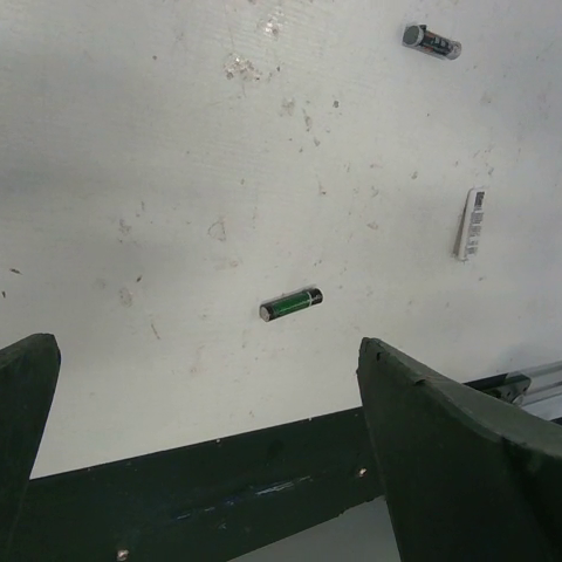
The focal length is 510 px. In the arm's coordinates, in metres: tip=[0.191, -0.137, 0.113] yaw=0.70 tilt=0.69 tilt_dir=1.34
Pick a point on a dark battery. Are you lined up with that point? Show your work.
Dark battery: pixel (422, 40)
Spot straight below the gripper: (84, 230)
Error right in the picture ≈ 0.199 m
Error up in the picture ≈ 0.074 m
Picture right, in the arm's axes = (cos(yaw), sin(yaw)) = (cos(0.70), sin(0.70)) = (0.765, 0.644)
Picture up, in the arm's axes = (-sin(yaw), cos(yaw)) = (-0.644, 0.765)
Move = error right × picture right + error up × picture up = 0.199 × (0.765, 0.644) + 0.074 × (-0.644, 0.765) = (0.105, 0.185) m
Goal = tip + move = (0.191, -0.137) + (0.105, 0.185) = (0.296, 0.048) m
Distance to move = √(0.105² + 0.185²) = 0.213 m
Lined up (within 0.02 m)? 0.213 ≥ 0.02, so no
